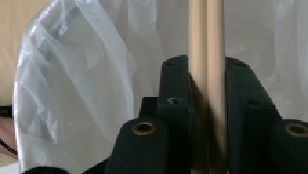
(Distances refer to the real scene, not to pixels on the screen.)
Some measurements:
d(the point at column 25, row 115, the point at column 69, row 72) ... 3.1 centimeters
d(the point at column 198, row 97, the point at column 78, row 76) ... 9.4 centimeters
the point at column 170, row 6 distance from the point at column 246, row 136 ... 13.1 centimeters
